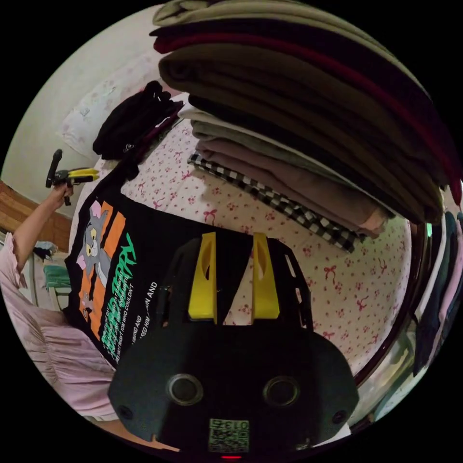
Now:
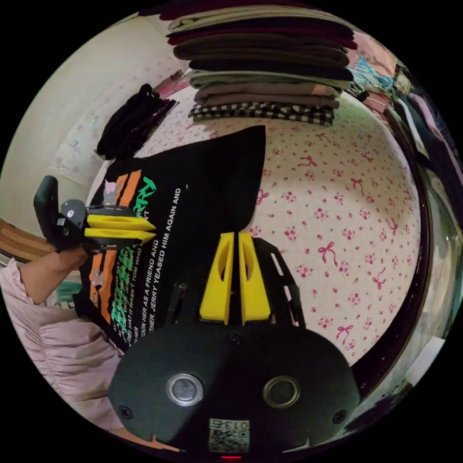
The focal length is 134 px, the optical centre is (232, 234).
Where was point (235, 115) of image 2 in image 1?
[245, 190]
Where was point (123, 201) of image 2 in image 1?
[107, 245]
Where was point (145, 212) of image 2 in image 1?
[128, 283]
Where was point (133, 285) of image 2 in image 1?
[119, 335]
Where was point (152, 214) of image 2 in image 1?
[134, 290]
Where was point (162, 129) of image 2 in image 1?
[160, 154]
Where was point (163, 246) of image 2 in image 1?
[145, 326]
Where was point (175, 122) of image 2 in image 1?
[176, 150]
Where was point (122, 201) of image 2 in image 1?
[107, 245]
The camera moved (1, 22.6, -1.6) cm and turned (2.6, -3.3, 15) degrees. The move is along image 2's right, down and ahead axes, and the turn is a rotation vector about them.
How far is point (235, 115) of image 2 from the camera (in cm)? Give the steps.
Same point in image 1: (245, 190)
Lens distortion: too large to triangulate
Depth: about 26.6 cm
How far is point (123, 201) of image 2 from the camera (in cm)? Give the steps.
Same point in image 1: (107, 245)
Lens distortion: too large to triangulate
Depth: about 31.1 cm
